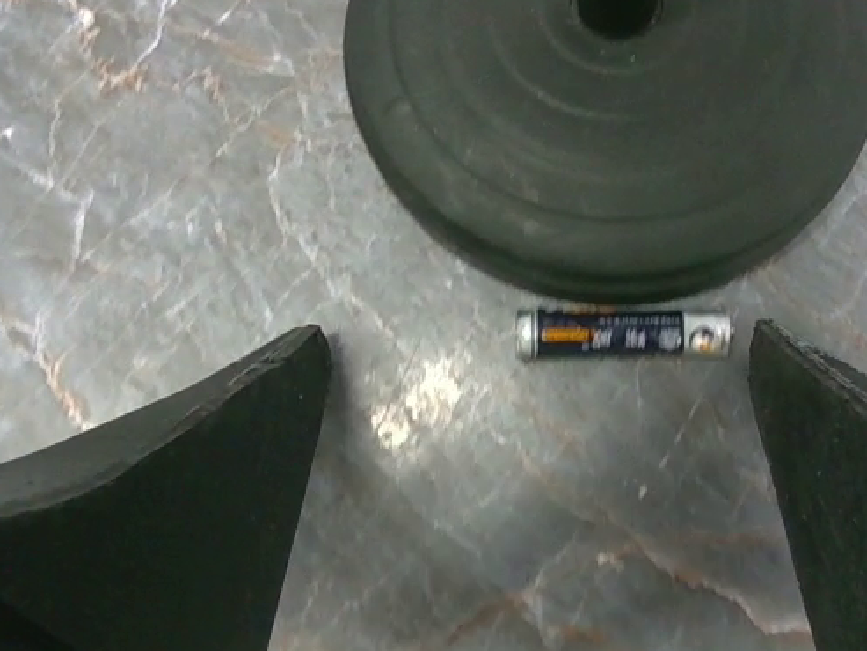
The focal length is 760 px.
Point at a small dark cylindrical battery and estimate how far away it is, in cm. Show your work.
Position in the image: (621, 333)
Edge pixels: (516, 335), (732, 335)
Apparent size = 732 - 516 = 216 px
Real size ~ 4.3 cm
Distance from the camera = focal length * real size / apparent size = 760 * 4.3 / 216 = 15.1 cm
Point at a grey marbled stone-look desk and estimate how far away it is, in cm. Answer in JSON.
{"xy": [67, 94], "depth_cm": 16.9}
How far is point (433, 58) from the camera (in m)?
0.15
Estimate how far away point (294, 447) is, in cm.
12.9
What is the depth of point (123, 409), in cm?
15.1
